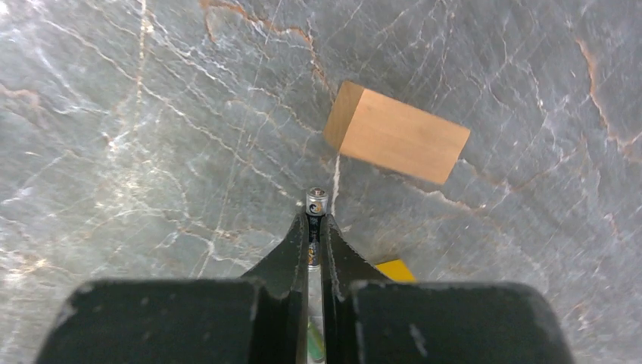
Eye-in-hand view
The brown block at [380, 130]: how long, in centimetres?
About 5.4 cm.

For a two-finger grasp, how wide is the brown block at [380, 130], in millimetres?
roughly 24 mm

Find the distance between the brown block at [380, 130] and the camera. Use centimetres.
It's 11.8 cm away.

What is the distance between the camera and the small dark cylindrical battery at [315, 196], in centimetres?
Looks like 14.2 cm.

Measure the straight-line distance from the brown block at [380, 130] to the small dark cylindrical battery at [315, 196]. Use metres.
It's about 0.041 m.

